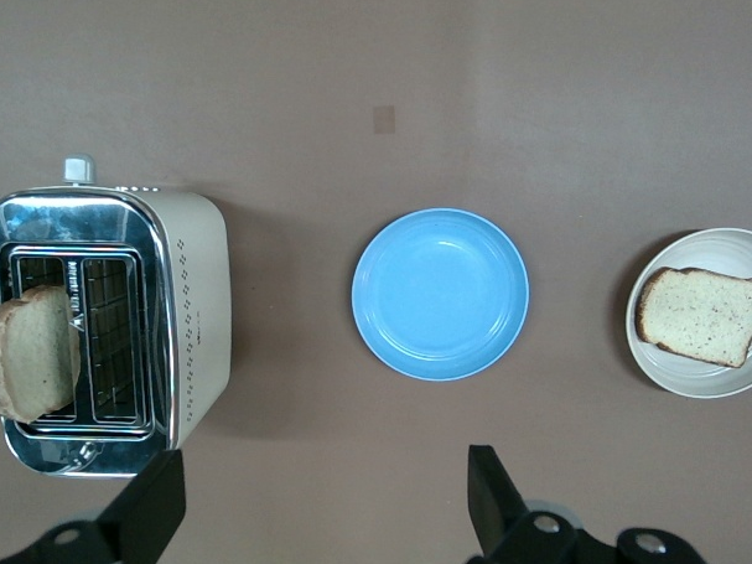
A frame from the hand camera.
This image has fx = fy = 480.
Imagine someone sliding the toasted slice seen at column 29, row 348 over to the blue plate seen at column 439, row 283. Right or left, in the image?

right

To move the blue plate seen at column 439, row 283 onto the spot where the toaster seen at column 136, row 253 is, which way and how far in camera left/right, up/down and forward/back?

left: 0.266 meters, up: 0.026 meters, back: 0.177 meters

The toasted slice is the goal; which way does the blue plate seen at column 439, row 283 move relative to the camera: farther or closer?

closer

On the screen, to get to the toasted slice, which vertical direction does the toaster need to take?

down

